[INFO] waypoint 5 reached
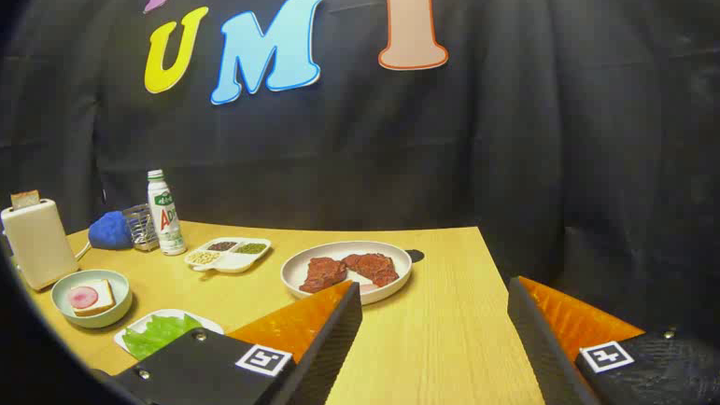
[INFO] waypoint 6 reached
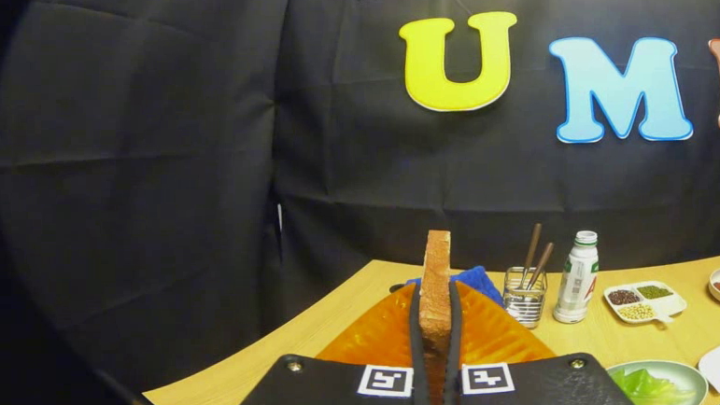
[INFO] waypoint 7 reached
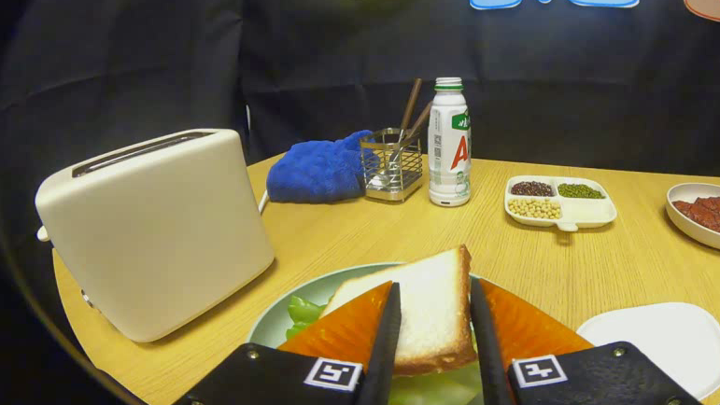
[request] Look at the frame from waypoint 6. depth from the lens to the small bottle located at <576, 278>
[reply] 40.0 cm
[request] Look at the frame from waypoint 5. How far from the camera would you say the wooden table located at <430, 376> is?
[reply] 24.8 cm
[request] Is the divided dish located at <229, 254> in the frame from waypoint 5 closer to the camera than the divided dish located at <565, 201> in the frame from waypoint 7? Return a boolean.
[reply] False
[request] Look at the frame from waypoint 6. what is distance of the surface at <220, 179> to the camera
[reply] 85.7 cm
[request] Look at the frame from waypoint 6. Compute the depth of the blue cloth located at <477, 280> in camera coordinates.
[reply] 52.2 cm
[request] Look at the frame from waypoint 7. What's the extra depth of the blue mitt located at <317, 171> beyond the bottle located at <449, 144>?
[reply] 8.6 cm
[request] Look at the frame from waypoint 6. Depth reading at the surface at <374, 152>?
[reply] 82.2 cm
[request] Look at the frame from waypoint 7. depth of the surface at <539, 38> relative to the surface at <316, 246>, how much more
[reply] 6.2 cm
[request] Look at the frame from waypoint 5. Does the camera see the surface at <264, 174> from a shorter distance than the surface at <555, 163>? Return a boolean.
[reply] False
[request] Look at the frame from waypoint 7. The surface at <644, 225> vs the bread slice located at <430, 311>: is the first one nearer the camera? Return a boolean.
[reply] False
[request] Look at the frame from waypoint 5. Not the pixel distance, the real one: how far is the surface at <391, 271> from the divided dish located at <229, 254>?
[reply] 33.7 cm
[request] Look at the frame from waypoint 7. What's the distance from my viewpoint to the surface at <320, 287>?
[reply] 25.7 cm
